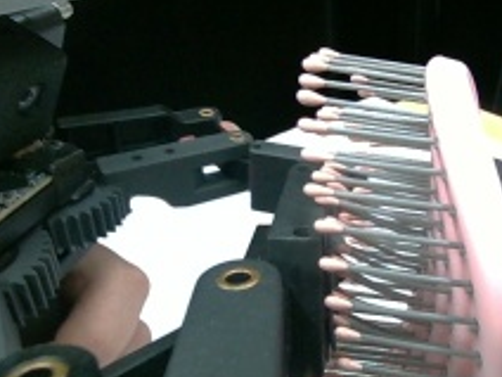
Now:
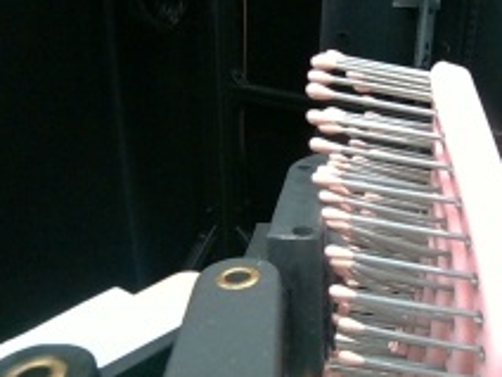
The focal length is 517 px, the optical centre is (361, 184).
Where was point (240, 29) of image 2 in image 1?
out of view
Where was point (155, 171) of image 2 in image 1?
[355, 26]
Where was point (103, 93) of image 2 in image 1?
out of view
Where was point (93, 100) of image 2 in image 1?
out of view
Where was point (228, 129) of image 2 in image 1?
out of view
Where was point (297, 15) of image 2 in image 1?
out of view
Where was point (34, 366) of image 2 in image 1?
on the gripper
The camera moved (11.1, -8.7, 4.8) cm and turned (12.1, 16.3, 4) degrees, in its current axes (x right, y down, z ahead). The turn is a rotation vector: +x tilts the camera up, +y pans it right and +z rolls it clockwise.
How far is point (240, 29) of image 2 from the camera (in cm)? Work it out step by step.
In image 1: out of view, so can't triangulate
Depth by eye ≈ 142.2 cm
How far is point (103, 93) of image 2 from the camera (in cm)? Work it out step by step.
In image 1: out of view, so can't triangulate
Depth by eye ≈ 125.5 cm
